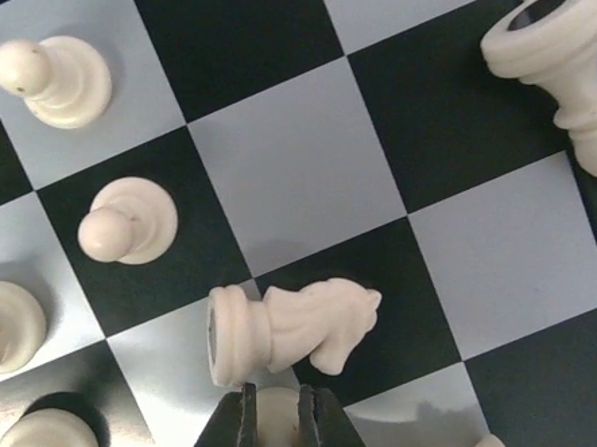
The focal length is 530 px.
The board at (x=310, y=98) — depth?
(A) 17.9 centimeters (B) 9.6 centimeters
(B)

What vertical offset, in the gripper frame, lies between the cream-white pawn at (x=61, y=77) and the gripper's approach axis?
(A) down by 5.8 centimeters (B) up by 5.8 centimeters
(B)

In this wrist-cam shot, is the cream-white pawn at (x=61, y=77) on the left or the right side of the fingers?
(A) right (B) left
(B)

